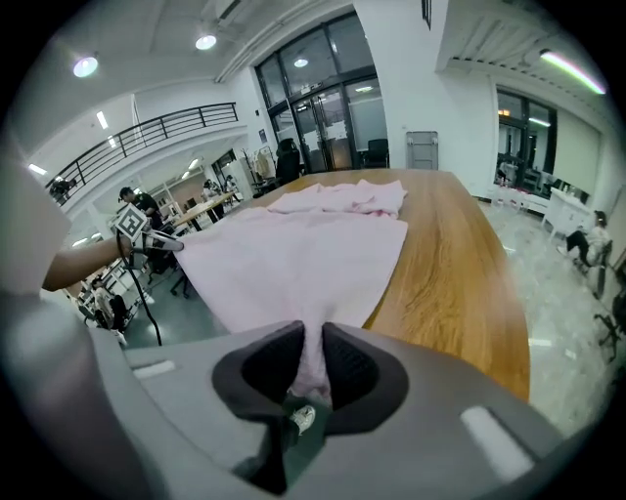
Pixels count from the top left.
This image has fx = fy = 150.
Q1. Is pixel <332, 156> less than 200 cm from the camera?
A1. No

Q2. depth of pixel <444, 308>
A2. Approximately 14 cm

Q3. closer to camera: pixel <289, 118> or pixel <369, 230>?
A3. Pixel <369, 230>

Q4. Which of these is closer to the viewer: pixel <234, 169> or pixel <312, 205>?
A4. Pixel <312, 205>

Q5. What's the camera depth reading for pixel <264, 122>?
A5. Approximately 374 cm

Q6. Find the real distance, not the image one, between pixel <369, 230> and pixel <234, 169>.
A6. Approximately 656 cm

